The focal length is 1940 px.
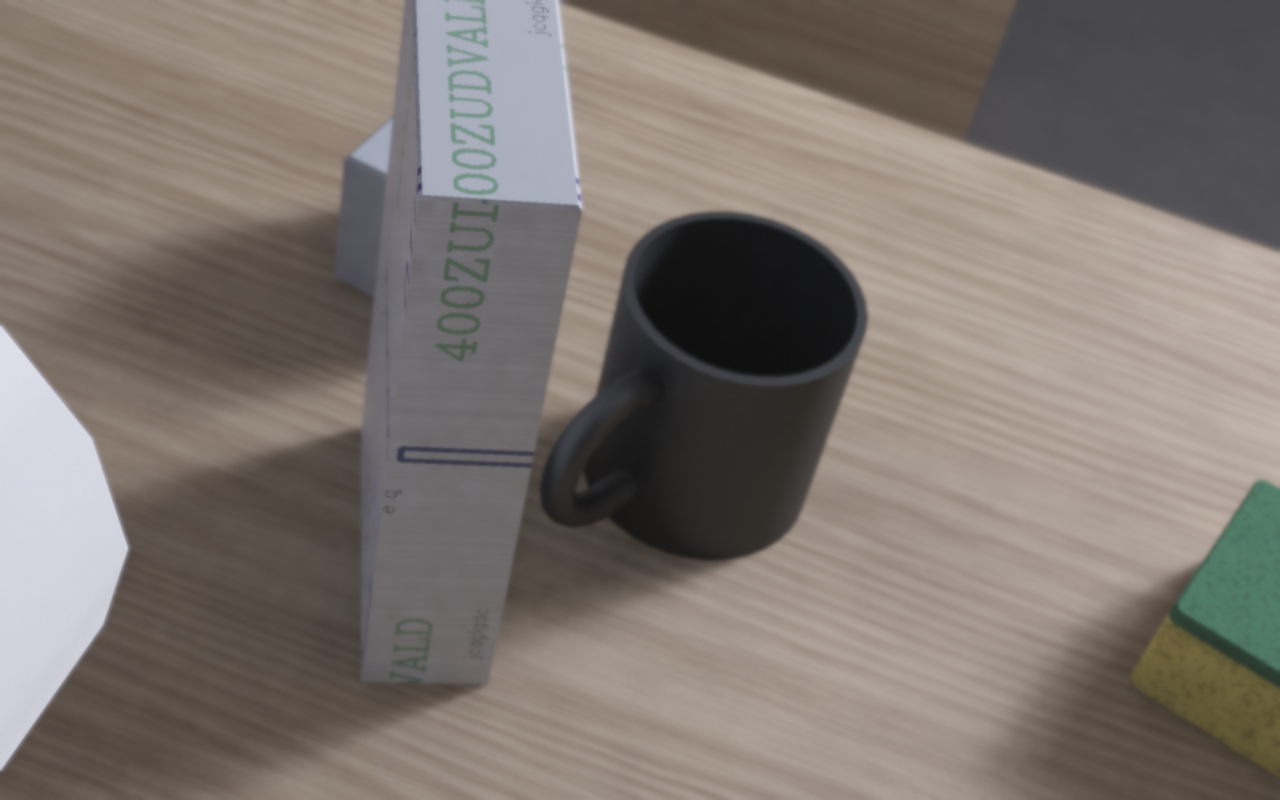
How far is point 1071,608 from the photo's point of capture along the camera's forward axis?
0.59 m

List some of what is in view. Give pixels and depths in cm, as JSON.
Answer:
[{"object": "mug", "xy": [698, 421], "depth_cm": 53.3}]

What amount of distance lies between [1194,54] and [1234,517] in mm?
1539

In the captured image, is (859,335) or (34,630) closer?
(34,630)

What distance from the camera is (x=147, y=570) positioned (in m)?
0.54

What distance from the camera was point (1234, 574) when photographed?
0.56 meters

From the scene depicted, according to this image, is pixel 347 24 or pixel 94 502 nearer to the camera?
pixel 94 502

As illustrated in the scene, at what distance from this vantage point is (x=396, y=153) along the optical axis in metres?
0.48

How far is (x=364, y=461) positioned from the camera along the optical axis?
56.0 centimetres

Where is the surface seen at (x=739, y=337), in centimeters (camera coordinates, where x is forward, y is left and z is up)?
(59.9, -3.1, 1.9)

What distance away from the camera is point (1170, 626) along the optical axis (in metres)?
0.55

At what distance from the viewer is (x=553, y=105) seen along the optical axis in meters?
0.43

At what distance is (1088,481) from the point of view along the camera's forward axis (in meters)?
0.62

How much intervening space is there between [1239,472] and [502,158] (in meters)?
0.33

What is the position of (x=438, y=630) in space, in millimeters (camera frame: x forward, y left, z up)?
(510, 53, -60)

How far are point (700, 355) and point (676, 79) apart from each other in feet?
0.55

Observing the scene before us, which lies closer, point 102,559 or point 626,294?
point 102,559

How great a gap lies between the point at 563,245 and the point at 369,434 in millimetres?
147
